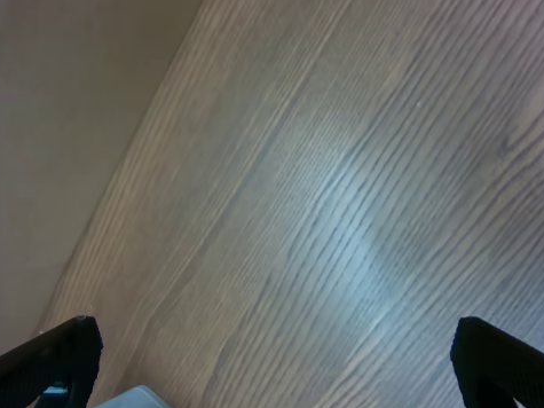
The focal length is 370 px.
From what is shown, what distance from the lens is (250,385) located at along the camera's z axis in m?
0.433

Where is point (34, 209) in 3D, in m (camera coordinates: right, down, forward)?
(-0.277, 0.006, 0.430)

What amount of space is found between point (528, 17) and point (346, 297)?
1.036ft

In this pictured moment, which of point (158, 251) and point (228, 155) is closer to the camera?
point (228, 155)

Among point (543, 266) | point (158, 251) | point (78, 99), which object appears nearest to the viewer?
point (543, 266)

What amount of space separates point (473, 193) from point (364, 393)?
0.232 metres

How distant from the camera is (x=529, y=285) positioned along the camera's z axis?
337mm

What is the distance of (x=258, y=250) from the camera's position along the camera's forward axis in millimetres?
429

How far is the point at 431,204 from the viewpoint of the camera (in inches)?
14.38

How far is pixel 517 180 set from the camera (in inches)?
13.38

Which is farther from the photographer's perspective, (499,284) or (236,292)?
(236,292)

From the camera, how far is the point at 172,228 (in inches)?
18.43

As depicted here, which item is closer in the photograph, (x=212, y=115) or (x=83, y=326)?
(x=83, y=326)

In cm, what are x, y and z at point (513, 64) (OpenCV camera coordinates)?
(22.3, -12.9, 34.1)

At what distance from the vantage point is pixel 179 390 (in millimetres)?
465

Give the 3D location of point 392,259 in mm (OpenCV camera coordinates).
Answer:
(122, 56, 378)

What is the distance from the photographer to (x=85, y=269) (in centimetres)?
51.8

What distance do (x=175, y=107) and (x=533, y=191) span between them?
39.7cm

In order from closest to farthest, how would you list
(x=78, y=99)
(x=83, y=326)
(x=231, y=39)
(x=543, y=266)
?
1. (x=83, y=326)
2. (x=543, y=266)
3. (x=78, y=99)
4. (x=231, y=39)

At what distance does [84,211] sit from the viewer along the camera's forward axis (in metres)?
0.498

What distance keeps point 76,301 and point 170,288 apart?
0.163 meters

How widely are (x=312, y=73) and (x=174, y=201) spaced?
22.5cm

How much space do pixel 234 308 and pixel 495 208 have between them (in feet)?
0.969
